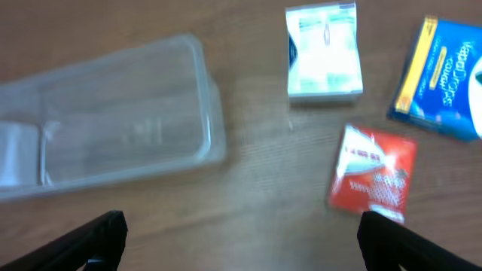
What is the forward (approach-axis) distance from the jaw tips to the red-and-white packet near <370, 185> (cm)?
13.5 centimetres

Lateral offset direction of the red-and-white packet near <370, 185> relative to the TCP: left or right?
right

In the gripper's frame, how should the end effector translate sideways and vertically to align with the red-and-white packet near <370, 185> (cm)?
13.5 centimetres right, 8.0 centimetres down

